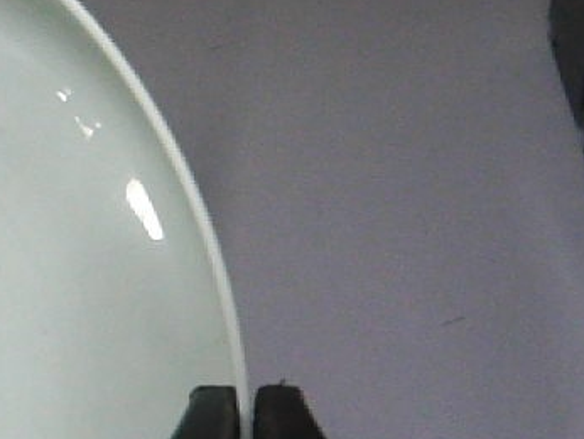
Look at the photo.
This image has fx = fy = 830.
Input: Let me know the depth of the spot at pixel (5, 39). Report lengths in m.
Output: The spot at pixel (5, 39) sits about 0.169 m away.
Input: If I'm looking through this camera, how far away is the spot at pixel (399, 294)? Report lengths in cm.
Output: That's 148.0 cm.
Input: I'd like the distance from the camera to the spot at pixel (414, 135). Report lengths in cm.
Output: Around 180.0 cm.
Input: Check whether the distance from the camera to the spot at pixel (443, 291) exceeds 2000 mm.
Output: nope
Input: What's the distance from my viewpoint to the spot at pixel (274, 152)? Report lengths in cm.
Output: That's 182.7 cm.
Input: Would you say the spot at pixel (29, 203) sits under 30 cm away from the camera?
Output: yep
